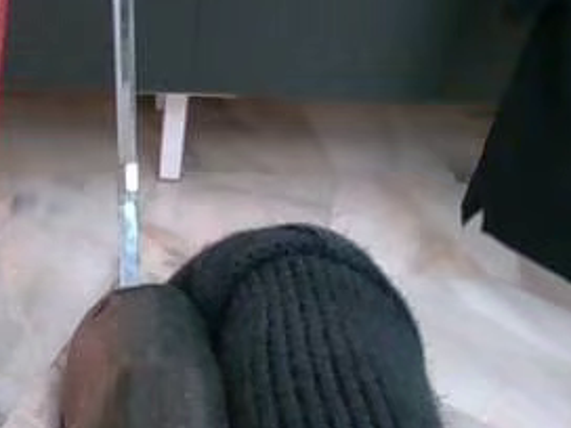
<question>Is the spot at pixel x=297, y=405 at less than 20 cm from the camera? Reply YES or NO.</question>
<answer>YES</answer>
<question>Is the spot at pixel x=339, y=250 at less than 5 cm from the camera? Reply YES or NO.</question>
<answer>NO</answer>
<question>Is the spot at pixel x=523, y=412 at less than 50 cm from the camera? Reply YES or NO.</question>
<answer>NO</answer>
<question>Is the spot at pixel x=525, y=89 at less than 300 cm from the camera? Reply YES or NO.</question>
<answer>YES</answer>
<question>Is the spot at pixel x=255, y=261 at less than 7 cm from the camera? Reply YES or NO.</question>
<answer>NO</answer>
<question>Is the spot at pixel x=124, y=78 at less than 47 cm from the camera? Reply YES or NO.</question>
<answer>NO</answer>
